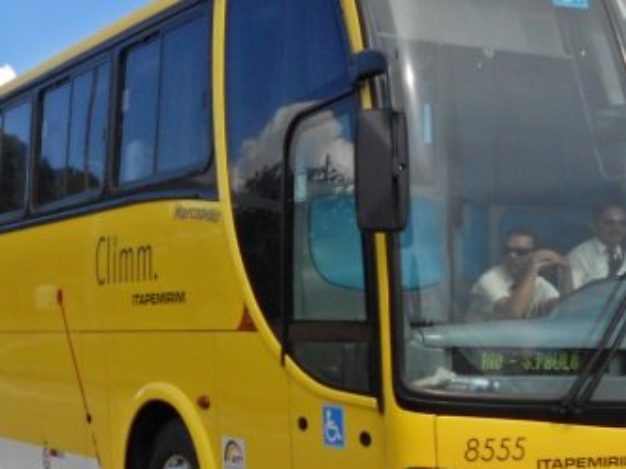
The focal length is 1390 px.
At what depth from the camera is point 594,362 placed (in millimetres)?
5706

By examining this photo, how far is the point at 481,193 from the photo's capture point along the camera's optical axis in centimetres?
585

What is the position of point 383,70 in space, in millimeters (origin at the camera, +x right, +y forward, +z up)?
(295, 5802, 684)

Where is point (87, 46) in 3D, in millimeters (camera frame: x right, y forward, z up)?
(-1516, 9429, 1269)

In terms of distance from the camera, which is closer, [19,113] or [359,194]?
[359,194]

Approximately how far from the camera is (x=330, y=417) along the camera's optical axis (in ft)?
19.8

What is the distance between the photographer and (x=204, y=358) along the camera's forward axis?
7245 mm

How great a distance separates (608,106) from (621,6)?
0.60 metres

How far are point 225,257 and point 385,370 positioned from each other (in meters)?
1.65

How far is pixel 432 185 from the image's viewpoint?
5.79 metres

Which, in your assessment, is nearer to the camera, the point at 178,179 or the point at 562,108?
the point at 562,108

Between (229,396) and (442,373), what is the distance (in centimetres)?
167

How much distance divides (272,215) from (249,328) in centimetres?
58

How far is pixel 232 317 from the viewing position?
6934mm

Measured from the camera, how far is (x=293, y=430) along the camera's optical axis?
6.33 m

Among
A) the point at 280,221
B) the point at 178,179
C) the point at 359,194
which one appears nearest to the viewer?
the point at 359,194

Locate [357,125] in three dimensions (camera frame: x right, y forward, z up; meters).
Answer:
(0.18, 5.57, 0.44)

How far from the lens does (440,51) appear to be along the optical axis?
6.02 metres

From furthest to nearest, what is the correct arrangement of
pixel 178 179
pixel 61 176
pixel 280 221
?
pixel 61 176 > pixel 178 179 > pixel 280 221

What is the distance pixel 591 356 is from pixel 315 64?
185cm

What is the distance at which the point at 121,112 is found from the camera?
8.70 metres

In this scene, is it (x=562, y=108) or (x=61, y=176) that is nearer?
(x=562, y=108)

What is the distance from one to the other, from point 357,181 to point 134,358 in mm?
3031
